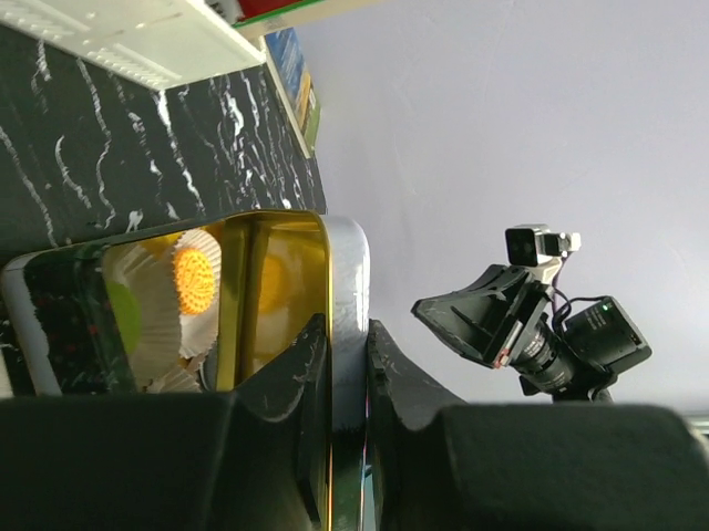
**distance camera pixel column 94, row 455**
Depth: 3.1cm.

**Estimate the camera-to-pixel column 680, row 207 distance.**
Looks like 68.6cm.

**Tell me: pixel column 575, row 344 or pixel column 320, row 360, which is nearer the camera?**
Pixel column 320, row 360, it seems.

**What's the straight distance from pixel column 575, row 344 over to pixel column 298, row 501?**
Somewhere around 43.7cm.

